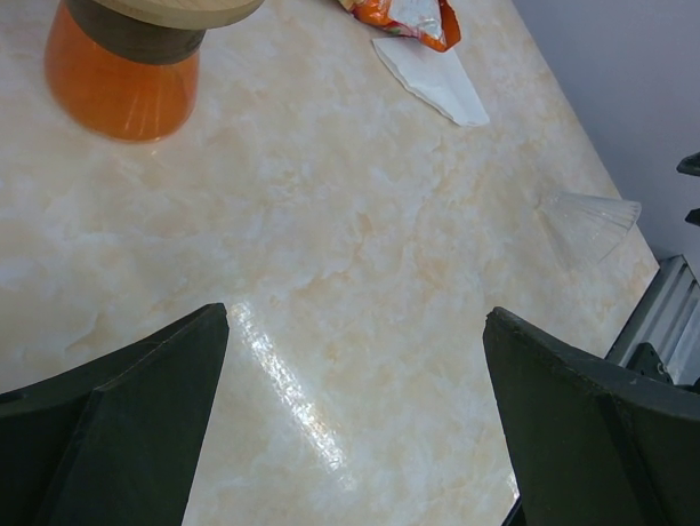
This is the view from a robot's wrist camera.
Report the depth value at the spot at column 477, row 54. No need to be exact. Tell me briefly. The camera is 21 inches from the spot at column 477, row 54.
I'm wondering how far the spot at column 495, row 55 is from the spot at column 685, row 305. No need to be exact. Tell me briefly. Around 18 inches.
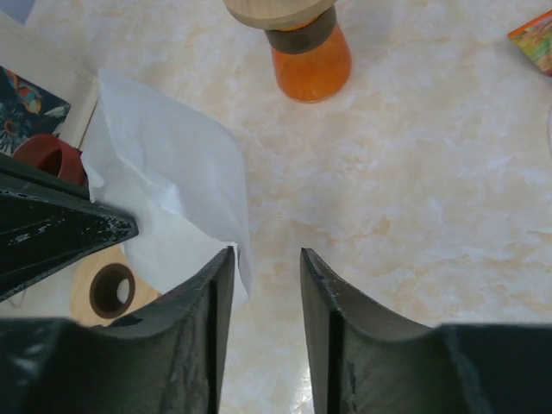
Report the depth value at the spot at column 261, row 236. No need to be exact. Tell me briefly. The camera is 14 inches from the spot at column 261, row 236.
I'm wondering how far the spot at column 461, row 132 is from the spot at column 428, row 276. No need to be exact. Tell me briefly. Around 6 inches.
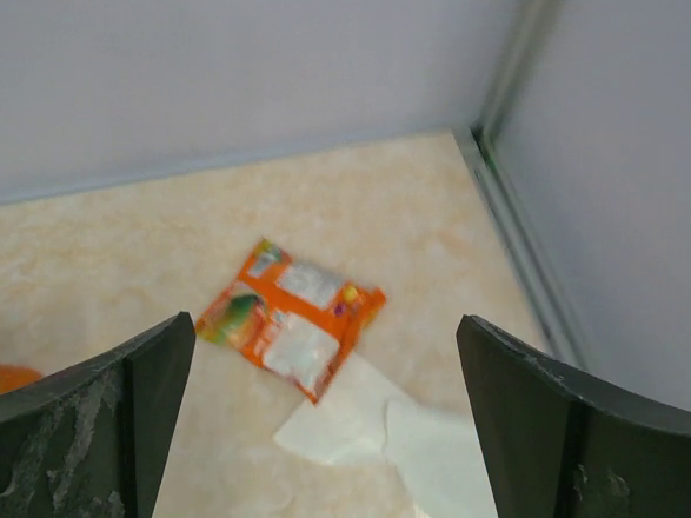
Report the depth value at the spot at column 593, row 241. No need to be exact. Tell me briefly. The camera is 19 inches from the spot at column 593, row 241.
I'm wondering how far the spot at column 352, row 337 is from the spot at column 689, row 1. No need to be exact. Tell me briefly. Around 15 inches.
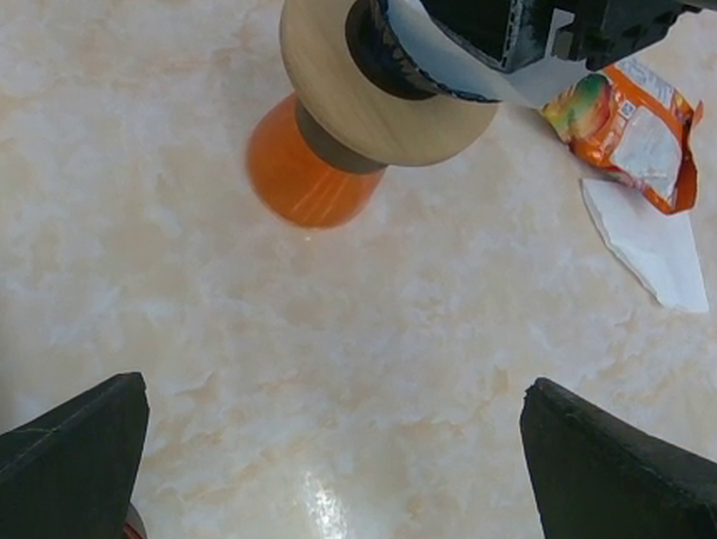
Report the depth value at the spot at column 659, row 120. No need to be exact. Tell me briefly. The camera is 22 inches from the spot at column 659, row 120.
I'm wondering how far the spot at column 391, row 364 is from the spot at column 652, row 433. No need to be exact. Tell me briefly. Around 9 inches.
